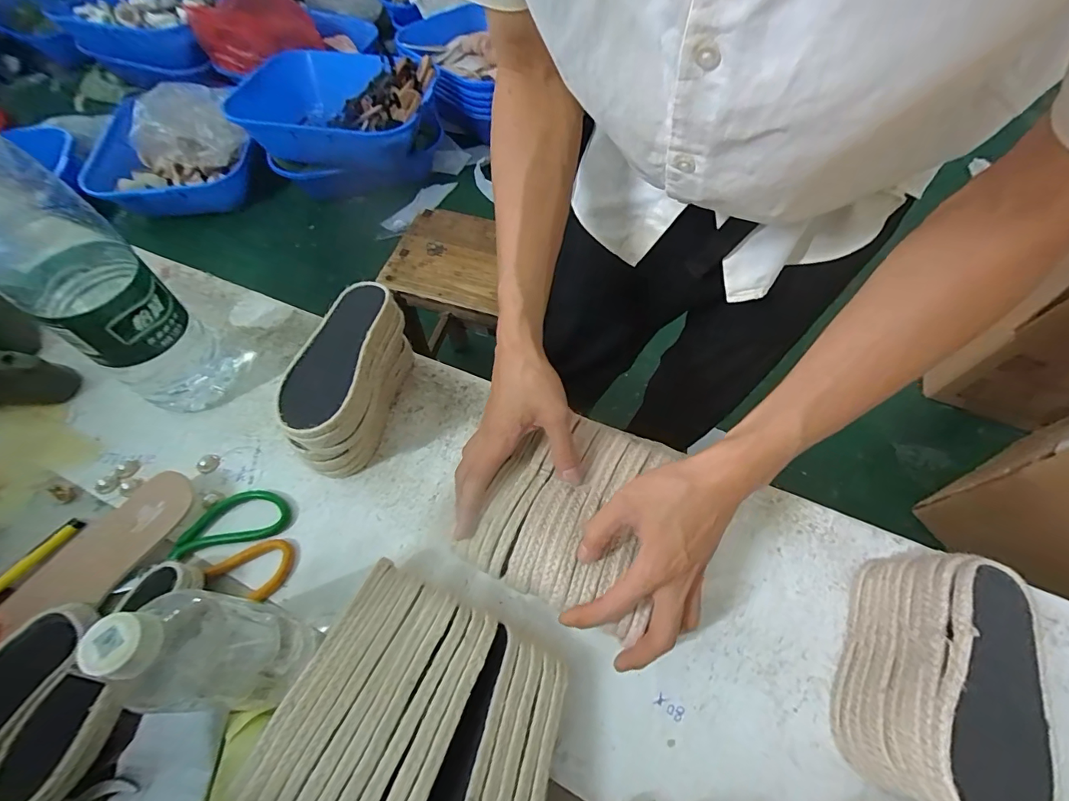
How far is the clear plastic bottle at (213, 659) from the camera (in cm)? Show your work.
Edge pixels: (75, 653), (319, 645)
Real span ~ 16.7 cm
Span in the image = sqrt((319 - 75)**2 + (653 - 645)**2) = 244 px
Focal length ~ 460 px
Distance = focal length * real span / span in the image = 460 * 16.7 / 244 = 31.5 cm
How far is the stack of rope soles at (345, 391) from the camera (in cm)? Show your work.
Edge pixels: (383, 286), (309, 467)
Real span ~ 19.9 cm
Span in the image = sqrt((383 - 309)**2 + (467 - 286)**2) = 196 px
Distance = focal length * real span / span in the image = 460 * 19.9 / 196 = 46.7 cm
